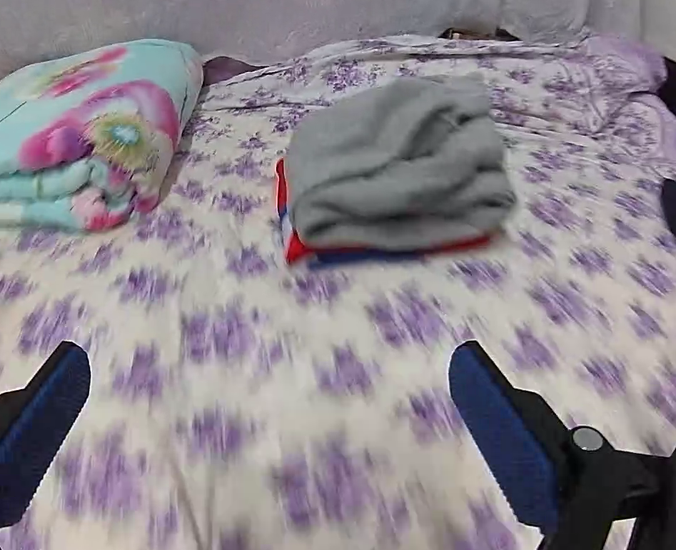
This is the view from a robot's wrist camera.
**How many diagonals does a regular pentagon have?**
A regular pentagon has five diagonals.

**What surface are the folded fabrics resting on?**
A bed-like surface with a floral sheet

**Estimate how far from the lens the point seen at x=397, y=171 is. Round it.**
40 centimetres.

**In the actual world, the point seen at x=397, y=171 is how far from the folded floral blanket seen at x=59, y=143? Round it.**
36 centimetres.

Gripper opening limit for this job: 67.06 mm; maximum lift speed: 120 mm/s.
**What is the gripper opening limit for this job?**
The gripper opening limit is 67.06 mm.

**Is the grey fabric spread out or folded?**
The grey fabric is folded into a loose pile.

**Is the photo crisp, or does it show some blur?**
The photo shows some blur, especially in the sheet's pattern near the gripper.

